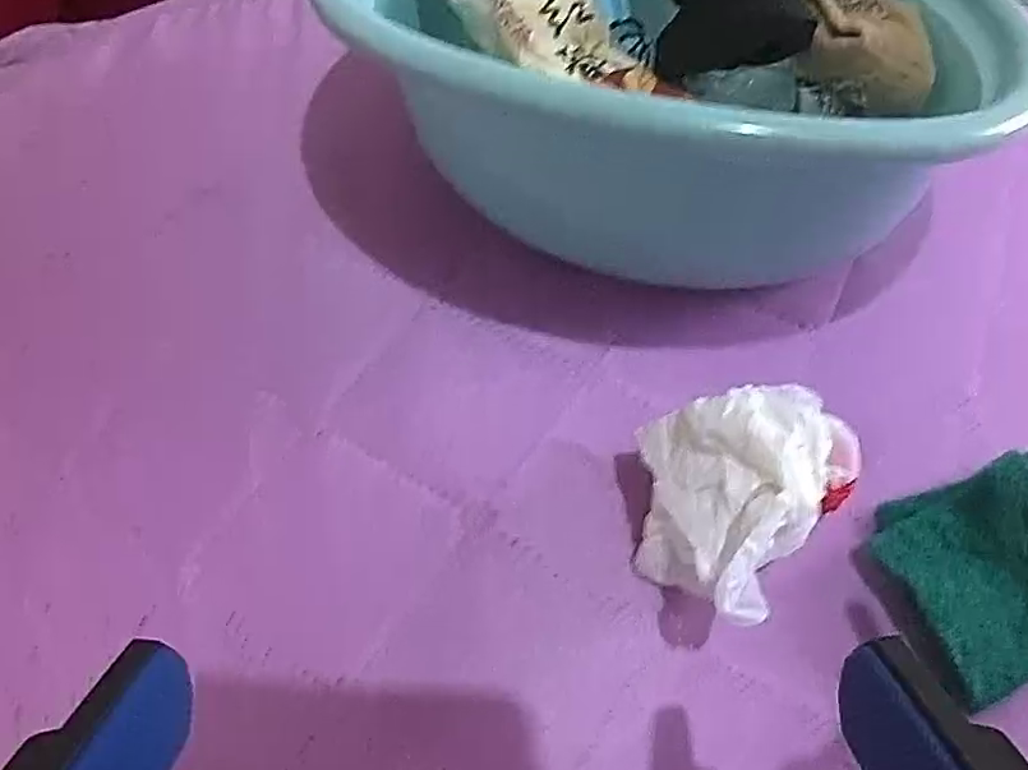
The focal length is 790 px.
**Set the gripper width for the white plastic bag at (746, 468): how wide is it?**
Close to 5.0 centimeters.

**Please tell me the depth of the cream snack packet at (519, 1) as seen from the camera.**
It's about 25.1 centimeters away.

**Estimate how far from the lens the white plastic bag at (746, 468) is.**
The camera is 18.2 centimeters from the white plastic bag at (746, 468).

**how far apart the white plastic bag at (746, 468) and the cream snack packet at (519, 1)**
The distance is about 18.2 centimeters.

